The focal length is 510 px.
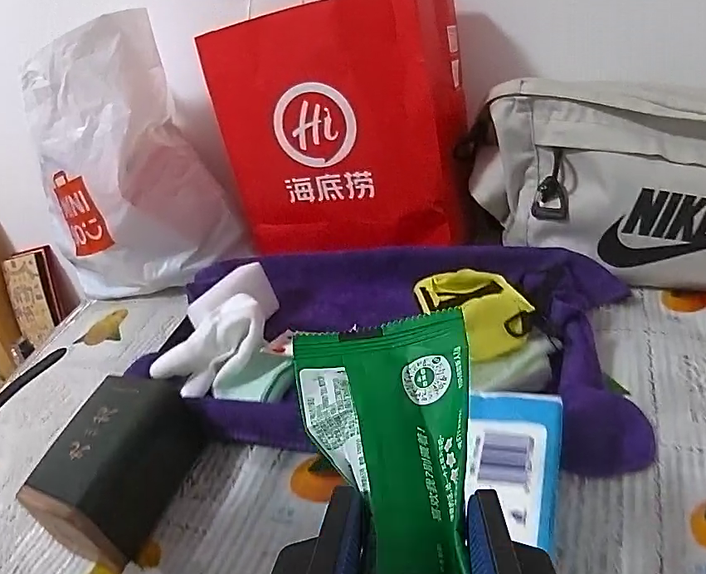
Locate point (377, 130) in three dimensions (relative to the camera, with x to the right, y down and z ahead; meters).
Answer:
(0.019, -0.142, 0.449)

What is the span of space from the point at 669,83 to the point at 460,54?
0.23 meters

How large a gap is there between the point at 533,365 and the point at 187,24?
0.58 metres

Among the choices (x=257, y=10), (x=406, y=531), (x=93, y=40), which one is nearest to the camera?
(x=406, y=531)

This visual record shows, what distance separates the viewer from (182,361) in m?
0.38

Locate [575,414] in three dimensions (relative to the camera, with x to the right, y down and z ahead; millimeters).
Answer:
(126, 70, 264)

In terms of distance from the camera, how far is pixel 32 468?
1.224 feet

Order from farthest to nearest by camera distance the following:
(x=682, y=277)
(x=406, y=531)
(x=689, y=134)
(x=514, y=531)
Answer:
1. (x=682, y=277)
2. (x=689, y=134)
3. (x=514, y=531)
4. (x=406, y=531)

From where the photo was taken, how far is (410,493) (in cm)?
11.3

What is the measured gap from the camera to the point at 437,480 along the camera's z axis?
0.12m

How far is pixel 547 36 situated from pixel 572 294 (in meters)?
0.29

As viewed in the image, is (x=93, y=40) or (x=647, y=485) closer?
(x=647, y=485)

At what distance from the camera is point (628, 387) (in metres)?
0.32

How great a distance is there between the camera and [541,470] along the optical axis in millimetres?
211

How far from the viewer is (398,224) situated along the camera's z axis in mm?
491

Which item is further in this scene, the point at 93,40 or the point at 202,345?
the point at 93,40

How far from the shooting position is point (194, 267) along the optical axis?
556mm

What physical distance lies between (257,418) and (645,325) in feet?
1.02

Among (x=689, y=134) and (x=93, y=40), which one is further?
(x=93, y=40)

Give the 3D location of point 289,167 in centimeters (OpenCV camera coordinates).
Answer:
(-6.4, -12.0, 50.3)

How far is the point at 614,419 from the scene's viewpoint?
0.27 meters

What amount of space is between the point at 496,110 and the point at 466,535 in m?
0.40

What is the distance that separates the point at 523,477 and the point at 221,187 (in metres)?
0.49
